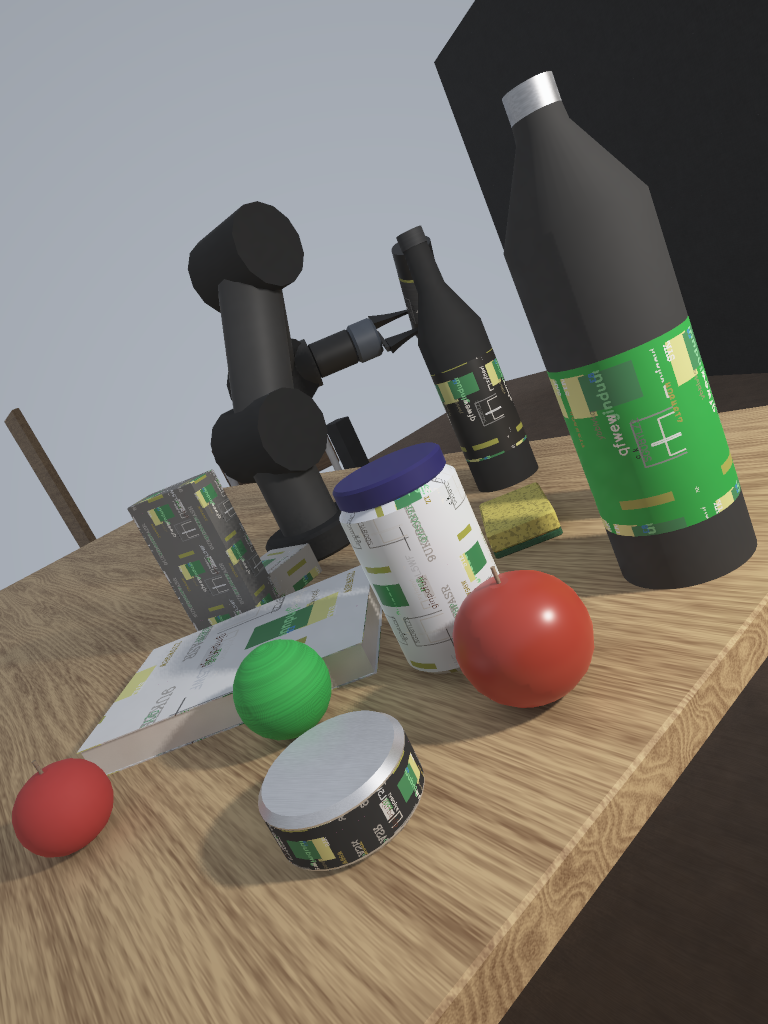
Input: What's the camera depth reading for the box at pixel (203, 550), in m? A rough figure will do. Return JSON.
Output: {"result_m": 0.66}
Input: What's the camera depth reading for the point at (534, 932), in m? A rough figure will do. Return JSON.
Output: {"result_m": 0.27}
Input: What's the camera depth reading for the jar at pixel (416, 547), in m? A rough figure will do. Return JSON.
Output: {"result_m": 0.42}
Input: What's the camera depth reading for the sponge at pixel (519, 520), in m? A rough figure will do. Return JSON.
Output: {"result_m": 0.59}
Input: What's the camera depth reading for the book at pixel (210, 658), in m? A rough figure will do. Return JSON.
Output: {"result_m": 0.59}
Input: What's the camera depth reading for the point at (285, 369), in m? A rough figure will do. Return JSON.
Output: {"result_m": 0.82}
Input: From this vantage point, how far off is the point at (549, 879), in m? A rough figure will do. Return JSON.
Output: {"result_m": 0.27}
